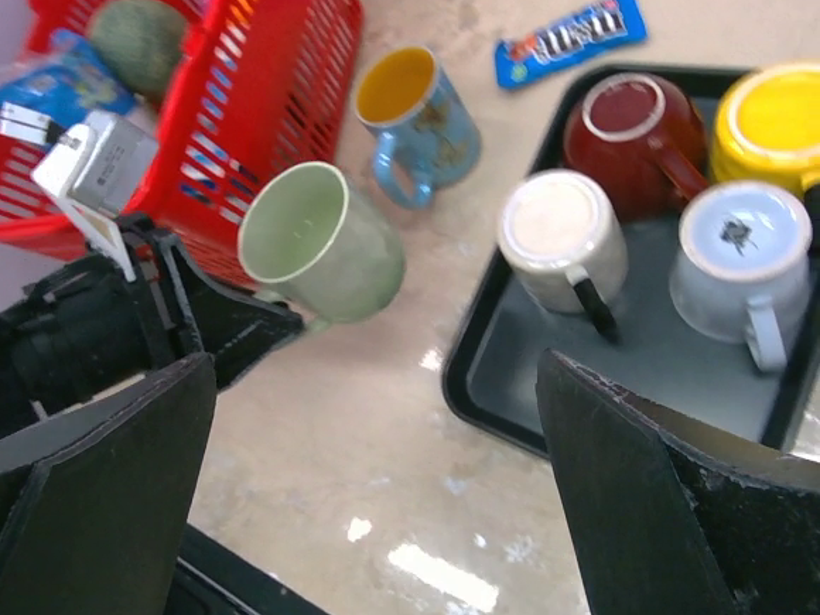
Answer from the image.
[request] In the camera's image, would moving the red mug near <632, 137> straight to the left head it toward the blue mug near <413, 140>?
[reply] yes
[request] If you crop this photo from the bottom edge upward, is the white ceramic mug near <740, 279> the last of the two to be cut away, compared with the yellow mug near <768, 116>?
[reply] no
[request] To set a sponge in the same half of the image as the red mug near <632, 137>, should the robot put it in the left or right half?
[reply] right
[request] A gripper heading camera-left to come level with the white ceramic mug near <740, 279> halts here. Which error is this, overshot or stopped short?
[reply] overshot
